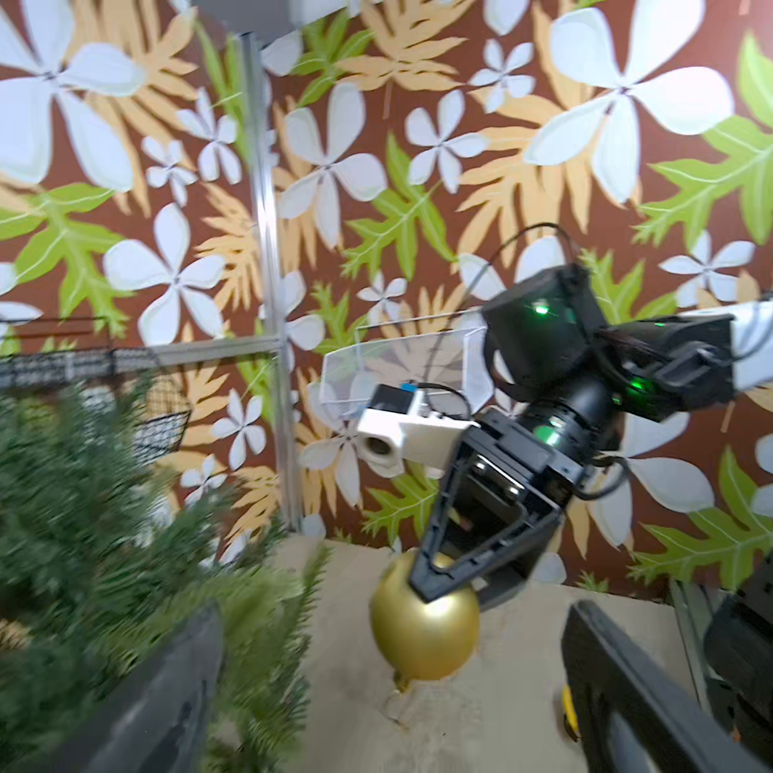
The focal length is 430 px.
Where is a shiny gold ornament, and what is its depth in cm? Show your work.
Pixel: (426, 637)
Opposite edges: (375, 639), (473, 591)
Apparent size = √((473 - 375)² + (639 - 591)²) = 109 px
Actual size ≈ 5.3 cm
Depth = focal length × actual size / apparent size = 430 × 5.3 / 109 = 20.9 cm
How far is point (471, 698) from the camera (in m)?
0.501
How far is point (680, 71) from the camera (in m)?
0.578
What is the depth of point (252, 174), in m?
0.878
